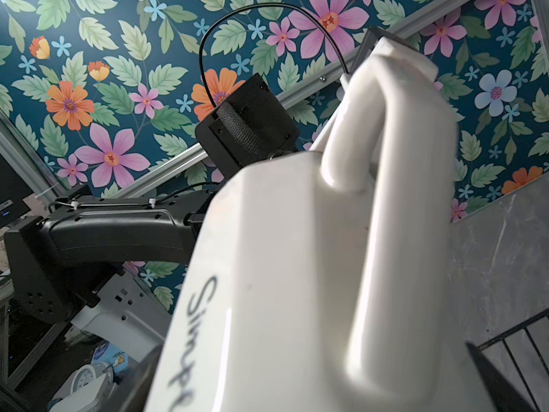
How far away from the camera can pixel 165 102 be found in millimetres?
668

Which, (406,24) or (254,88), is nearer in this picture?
(254,88)

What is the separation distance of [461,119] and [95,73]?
746 mm

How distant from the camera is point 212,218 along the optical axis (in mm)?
100

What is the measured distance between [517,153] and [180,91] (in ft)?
2.420

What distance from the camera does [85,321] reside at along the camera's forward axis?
428 millimetres

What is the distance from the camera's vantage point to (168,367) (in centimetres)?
7.2

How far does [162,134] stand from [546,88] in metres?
0.808

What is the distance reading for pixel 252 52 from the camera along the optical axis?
62.0 centimetres

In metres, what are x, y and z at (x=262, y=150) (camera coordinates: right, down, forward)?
(-0.007, -0.042, 0.257)

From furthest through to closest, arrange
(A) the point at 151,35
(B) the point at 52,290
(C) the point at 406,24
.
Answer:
(A) the point at 151,35, (C) the point at 406,24, (B) the point at 52,290

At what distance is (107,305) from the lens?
0.429m

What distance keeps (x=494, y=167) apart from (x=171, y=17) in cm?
73.7

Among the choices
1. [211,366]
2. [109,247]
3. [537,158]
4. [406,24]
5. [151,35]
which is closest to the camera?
[211,366]

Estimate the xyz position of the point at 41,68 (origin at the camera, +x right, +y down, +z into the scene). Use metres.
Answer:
(-0.438, -0.250, 0.657)

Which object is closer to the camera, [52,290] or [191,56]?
[52,290]

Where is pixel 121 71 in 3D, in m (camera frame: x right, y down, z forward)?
(-0.292, -0.248, 0.651)

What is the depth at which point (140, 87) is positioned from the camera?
2.167 feet

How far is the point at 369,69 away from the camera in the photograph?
7.5cm

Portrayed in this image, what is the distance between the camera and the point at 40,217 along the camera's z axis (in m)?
0.374

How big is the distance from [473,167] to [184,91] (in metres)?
0.641

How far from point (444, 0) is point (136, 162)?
26.59 inches

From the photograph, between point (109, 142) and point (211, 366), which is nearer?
point (211, 366)
